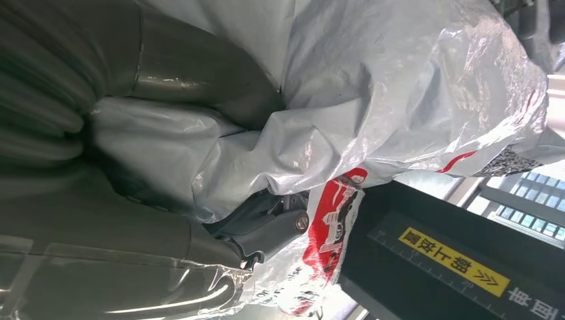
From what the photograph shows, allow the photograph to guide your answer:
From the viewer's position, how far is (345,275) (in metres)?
0.284

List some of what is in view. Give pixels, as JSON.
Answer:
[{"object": "crumpled bag", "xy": [400, 93]}]
